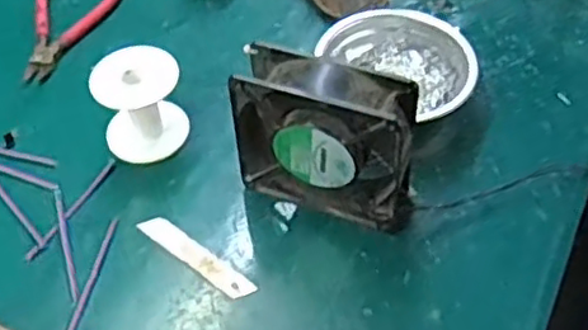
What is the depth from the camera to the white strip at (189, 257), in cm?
54.3
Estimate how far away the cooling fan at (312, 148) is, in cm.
53.9
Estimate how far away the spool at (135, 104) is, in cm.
60.1
